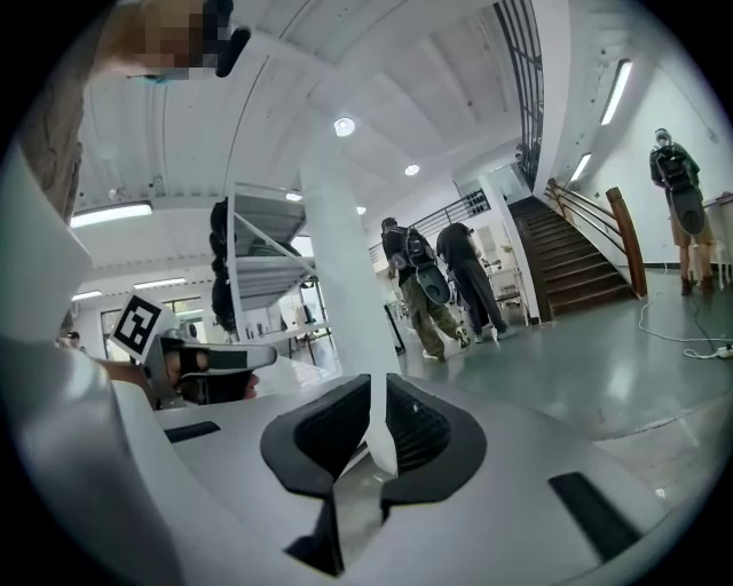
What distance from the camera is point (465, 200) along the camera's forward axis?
19.052 ft

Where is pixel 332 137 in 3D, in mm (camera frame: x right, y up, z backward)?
(-290, 1096, -979)

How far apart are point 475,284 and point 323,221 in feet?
5.59

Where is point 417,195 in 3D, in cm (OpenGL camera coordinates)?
(190.5, 416.2, -680.2)

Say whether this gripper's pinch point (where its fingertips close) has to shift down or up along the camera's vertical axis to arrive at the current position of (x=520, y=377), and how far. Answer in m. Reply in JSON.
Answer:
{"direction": "down", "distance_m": 0.550}

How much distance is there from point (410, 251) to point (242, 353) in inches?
68.99

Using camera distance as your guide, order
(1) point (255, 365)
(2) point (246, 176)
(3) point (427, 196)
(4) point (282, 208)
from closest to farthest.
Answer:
(1) point (255, 365) < (4) point (282, 208) < (2) point (246, 176) < (3) point (427, 196)

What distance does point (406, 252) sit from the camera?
1.75 meters

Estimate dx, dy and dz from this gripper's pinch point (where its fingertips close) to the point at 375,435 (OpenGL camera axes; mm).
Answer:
(17, -756, -698)

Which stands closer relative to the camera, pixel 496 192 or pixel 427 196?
pixel 496 192

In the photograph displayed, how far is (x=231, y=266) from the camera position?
66.0cm

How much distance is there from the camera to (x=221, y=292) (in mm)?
613

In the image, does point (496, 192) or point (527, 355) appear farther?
point (496, 192)

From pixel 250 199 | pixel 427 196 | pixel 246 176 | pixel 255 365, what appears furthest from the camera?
pixel 427 196

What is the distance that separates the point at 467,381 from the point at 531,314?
137.1 centimetres

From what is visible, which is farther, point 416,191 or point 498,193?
point 416,191

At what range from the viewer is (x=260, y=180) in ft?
5.57

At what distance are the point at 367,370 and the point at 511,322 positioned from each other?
2.38 metres

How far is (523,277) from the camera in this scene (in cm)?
170.6

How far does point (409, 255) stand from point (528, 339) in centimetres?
152.8

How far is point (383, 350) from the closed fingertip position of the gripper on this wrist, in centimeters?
83.5

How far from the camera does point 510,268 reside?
201.8 centimetres

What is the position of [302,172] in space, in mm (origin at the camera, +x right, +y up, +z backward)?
(-469, 795, -975)

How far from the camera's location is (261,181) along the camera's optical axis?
1.72 m

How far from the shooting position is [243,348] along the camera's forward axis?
144 millimetres

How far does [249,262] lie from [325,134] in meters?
1.03

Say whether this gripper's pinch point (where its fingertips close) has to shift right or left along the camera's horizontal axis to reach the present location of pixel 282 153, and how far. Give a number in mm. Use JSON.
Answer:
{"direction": "left", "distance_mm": 869}
